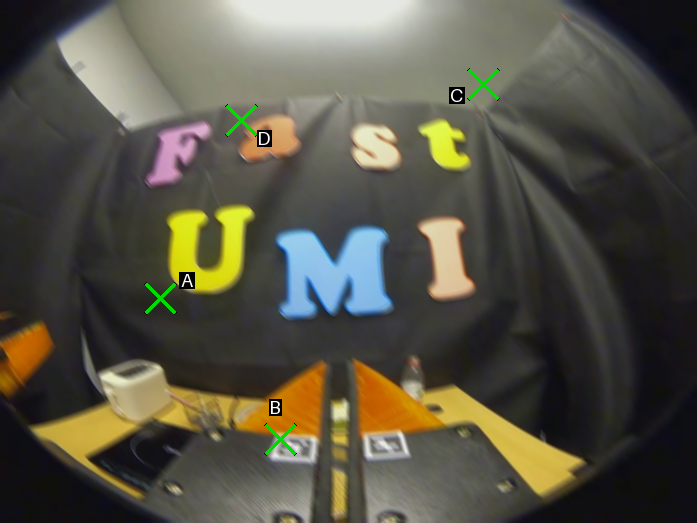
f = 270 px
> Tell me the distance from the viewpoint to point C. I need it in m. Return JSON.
{"result_m": 1.728}
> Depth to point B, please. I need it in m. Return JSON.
{"result_m": 0.064}
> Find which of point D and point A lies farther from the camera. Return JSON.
{"result": "point D"}
